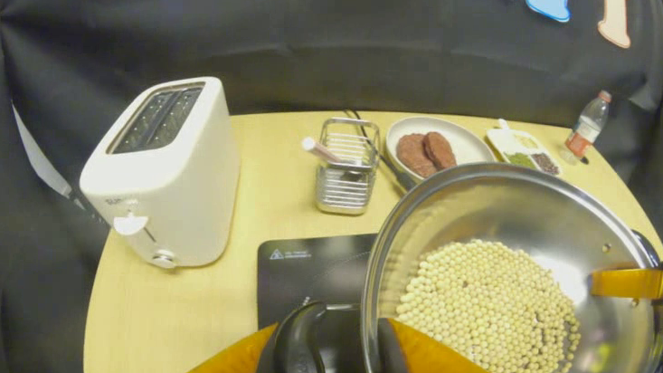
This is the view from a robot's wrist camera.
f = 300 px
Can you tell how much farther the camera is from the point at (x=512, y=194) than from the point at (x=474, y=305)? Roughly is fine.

approx. 4cm

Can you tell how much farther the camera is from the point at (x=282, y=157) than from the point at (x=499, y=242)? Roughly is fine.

approx. 25cm

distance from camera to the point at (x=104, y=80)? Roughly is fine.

approx. 42cm

